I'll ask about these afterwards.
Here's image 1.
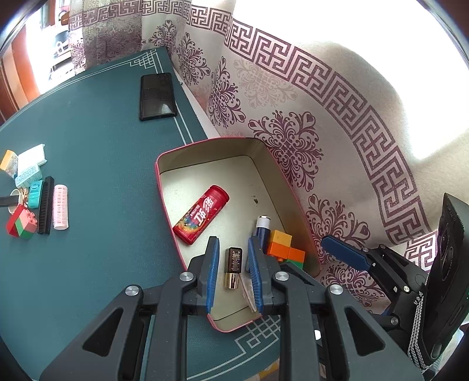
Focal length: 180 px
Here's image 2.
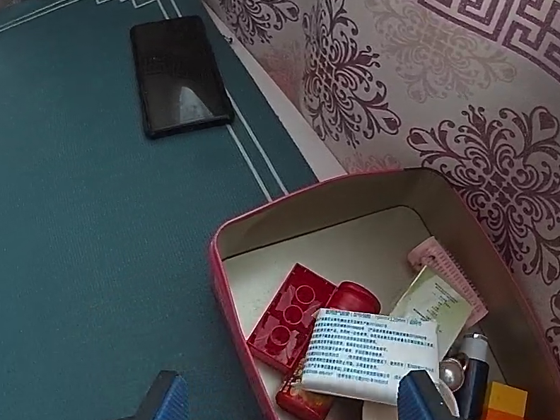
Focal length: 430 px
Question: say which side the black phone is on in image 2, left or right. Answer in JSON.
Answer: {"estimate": "left"}

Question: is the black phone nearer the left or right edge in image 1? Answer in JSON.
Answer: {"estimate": "left"}

